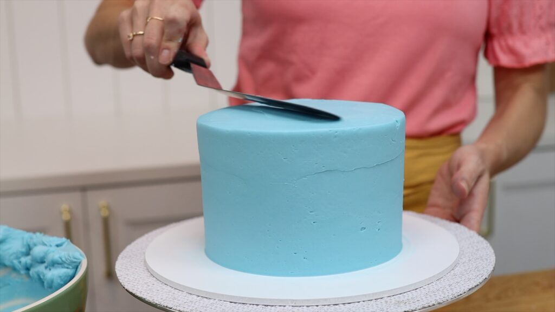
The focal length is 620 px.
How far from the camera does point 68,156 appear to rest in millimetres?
1162

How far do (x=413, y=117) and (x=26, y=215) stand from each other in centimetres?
71

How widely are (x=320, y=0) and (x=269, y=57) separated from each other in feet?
0.37

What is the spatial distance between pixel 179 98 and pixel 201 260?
1054mm

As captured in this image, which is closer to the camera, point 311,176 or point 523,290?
point 311,176

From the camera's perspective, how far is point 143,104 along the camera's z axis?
1.54 metres

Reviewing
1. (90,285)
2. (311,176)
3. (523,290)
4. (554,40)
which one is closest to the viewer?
(311,176)

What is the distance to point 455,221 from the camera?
0.78m

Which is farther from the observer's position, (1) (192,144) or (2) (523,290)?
(1) (192,144)

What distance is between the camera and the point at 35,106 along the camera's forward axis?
56.7 inches

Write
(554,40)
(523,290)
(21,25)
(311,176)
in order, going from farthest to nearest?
(21,25)
(554,40)
(523,290)
(311,176)

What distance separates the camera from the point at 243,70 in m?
0.88

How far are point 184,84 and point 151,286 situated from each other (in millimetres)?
1111

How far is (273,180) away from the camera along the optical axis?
503mm

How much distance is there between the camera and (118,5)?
826 millimetres

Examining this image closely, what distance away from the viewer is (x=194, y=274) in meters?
0.52

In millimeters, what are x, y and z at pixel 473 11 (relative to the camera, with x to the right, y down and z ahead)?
(259, -190, 810)

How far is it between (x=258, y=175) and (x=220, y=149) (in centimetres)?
4

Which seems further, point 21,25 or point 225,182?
point 21,25

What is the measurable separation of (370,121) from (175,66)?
240 millimetres

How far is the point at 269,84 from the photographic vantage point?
867mm

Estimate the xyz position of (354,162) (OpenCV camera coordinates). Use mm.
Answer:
(64, 5, 508)

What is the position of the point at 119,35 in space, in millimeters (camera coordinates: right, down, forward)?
(-193, -147, 750)
